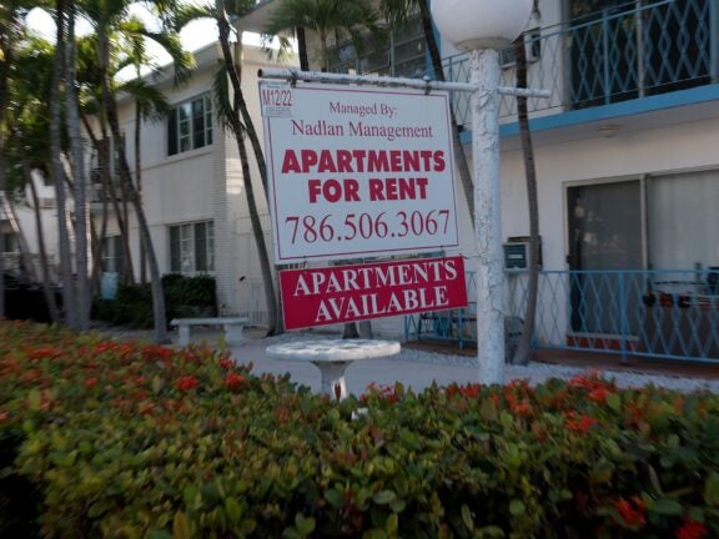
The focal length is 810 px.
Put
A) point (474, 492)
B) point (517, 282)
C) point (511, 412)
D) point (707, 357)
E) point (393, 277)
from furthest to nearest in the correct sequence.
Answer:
point (517, 282) → point (707, 357) → point (393, 277) → point (511, 412) → point (474, 492)

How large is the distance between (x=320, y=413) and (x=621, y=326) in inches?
300

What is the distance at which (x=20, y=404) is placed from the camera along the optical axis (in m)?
3.42

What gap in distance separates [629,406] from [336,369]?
293 centimetres

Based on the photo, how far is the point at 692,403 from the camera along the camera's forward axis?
3124 mm

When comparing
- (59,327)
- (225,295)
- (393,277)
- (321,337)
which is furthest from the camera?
(225,295)

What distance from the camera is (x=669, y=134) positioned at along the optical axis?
9946 mm

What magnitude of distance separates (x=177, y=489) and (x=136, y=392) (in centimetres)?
140

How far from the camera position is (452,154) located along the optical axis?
3.95 metres

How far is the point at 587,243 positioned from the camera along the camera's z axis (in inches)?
440

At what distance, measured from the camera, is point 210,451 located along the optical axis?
8.91 ft

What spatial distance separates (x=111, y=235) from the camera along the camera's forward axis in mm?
24985

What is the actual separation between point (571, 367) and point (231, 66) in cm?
789

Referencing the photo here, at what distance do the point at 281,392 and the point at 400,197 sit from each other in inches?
41.6

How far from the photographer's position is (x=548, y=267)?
11.4 m

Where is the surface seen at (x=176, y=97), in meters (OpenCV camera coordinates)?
(-4.74, -4.44, 20.88)

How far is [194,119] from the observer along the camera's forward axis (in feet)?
67.0

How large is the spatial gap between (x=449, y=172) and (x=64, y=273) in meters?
10.4

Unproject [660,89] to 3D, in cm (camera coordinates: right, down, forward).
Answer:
(379, -227, 1023)

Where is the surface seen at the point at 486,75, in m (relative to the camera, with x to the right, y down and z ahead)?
(0.63, -0.97, 4.06)

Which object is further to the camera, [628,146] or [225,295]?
[225,295]

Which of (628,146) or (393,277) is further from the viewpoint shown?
(628,146)

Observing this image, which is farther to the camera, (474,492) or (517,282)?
(517,282)
